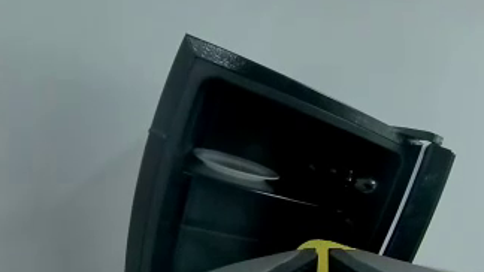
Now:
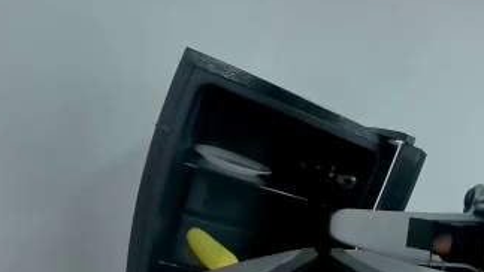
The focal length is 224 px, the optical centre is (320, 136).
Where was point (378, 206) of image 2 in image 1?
[402, 214]
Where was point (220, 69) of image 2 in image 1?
[226, 60]
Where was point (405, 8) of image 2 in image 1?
[407, 2]
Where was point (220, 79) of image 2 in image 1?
[226, 72]
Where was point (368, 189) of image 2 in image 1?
[391, 193]
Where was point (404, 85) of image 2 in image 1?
[408, 81]
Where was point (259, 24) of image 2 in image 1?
[256, 19]
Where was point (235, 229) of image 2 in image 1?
[237, 237]
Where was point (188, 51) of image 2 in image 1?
[188, 39]
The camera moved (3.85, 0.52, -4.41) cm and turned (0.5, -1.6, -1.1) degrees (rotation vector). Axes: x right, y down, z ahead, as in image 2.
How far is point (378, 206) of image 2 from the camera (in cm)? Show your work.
In image 1: (402, 214)
Lens distortion: too large to triangulate
Depth ~ 37.3 cm
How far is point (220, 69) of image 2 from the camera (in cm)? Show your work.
In image 1: (226, 60)
Lens distortion: too large to triangulate
Depth ~ 28.5 cm
